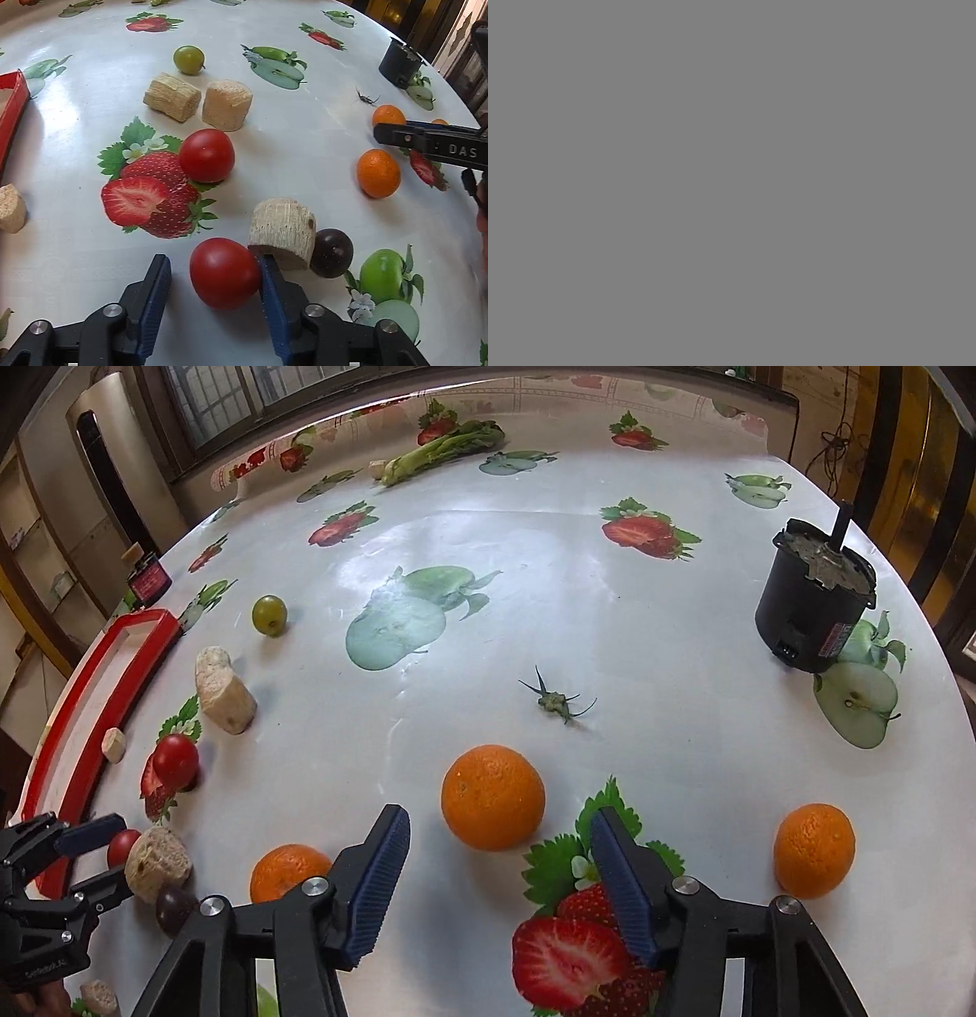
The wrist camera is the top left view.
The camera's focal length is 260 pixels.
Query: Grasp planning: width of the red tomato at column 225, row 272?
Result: About 3.0 centimeters
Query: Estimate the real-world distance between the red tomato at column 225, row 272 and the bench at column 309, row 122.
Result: About 15.7 centimeters
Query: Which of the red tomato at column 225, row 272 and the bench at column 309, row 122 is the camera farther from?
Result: The bench
